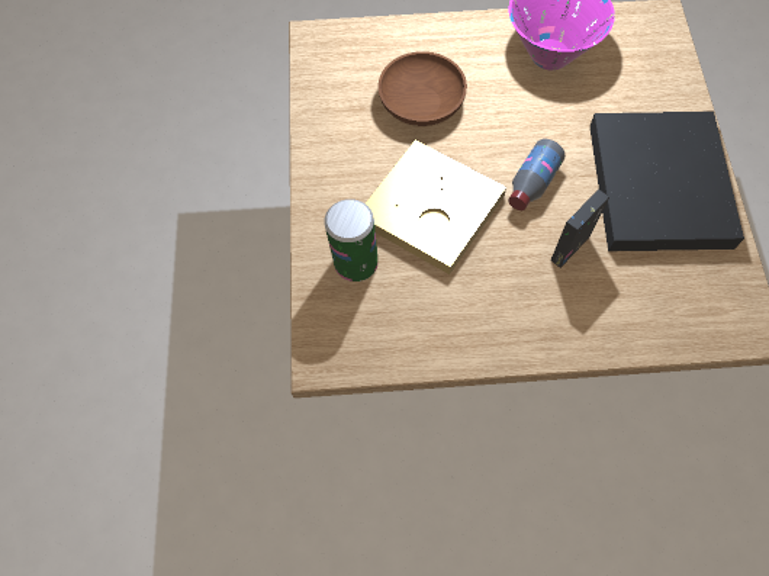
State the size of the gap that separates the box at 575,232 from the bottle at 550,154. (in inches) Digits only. 2.9
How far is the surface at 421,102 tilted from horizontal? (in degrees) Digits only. 0
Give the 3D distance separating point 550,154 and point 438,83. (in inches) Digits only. 9.6
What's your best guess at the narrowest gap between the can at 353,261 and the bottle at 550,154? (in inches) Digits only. 8.4
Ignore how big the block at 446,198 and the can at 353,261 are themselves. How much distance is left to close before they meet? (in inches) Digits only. 1.0
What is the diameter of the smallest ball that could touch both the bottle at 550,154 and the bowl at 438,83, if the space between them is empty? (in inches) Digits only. 5.3
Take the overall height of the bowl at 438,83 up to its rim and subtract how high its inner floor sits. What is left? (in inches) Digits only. 1.4
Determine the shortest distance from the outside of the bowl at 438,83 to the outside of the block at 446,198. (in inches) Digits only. 1.0
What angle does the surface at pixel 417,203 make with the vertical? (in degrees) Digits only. 89
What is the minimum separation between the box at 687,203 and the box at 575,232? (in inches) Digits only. 1.0
